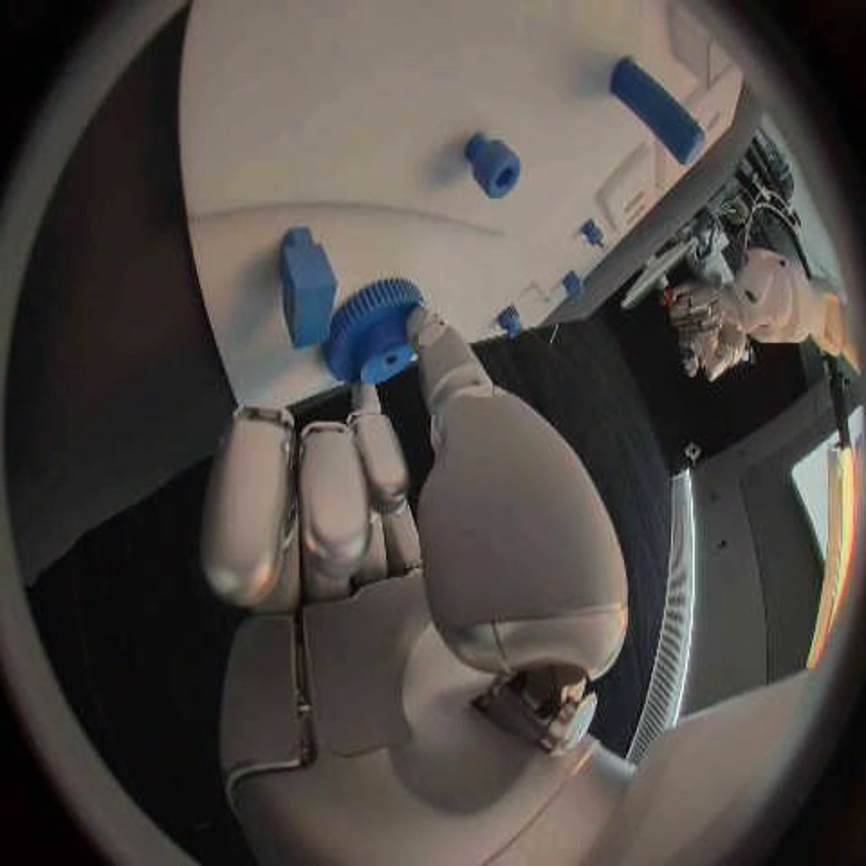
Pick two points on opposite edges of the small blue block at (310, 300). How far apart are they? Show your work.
Real size ≈ 3.2 cm
Edges: (304, 229), (314, 345)
Apparent size = √((314 − 304)² + (345 − 229)²) = 116 px
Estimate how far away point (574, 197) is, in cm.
11.3
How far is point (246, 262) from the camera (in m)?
0.058
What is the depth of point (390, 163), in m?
0.051
